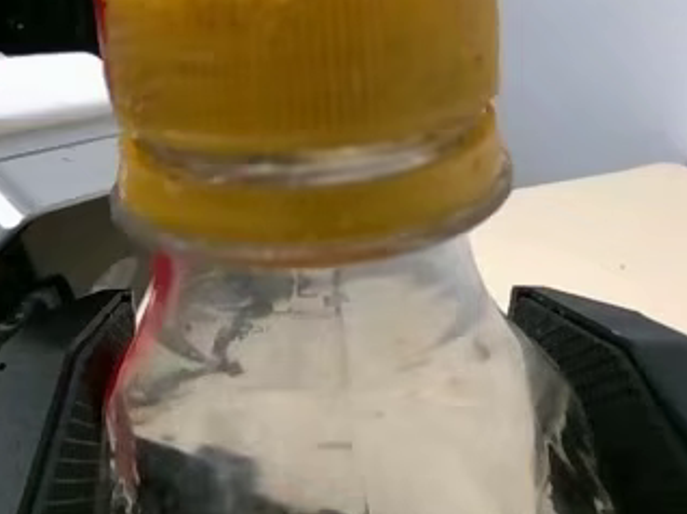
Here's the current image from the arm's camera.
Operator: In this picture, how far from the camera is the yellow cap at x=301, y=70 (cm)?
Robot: 6.1 cm
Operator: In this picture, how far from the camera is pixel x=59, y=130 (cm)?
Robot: 10.5 cm
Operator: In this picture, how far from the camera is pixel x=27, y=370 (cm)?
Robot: 7.6 cm
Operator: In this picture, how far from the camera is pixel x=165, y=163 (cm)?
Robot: 6.7 cm
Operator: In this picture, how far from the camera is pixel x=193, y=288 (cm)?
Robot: 7.2 cm
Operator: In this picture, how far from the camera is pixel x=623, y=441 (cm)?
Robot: 7.8 cm
